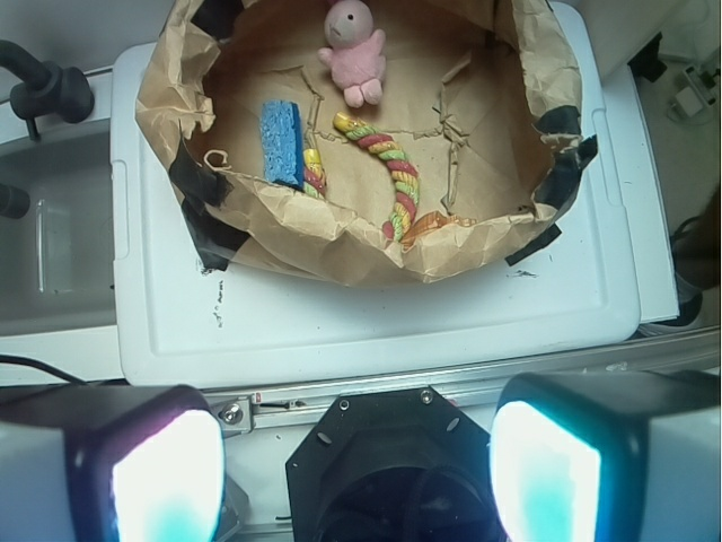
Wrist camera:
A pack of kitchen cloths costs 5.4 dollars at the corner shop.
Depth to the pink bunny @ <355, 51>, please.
About 277 millimetres.

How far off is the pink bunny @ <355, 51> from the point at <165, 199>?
About 191 millimetres.

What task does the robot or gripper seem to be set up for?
Picking items from a paper bag

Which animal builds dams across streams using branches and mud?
Beavers build dams across streams using branches and mud.

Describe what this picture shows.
A wrist or gripper camera looks down at an open brown paper bag on a white plastic surface, with a pink plush toy, a blue sponge-like block and colourful twisted items inside.

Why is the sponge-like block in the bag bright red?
It isn't red; the sponge-like block is blue.

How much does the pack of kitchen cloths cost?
5.4 dollars

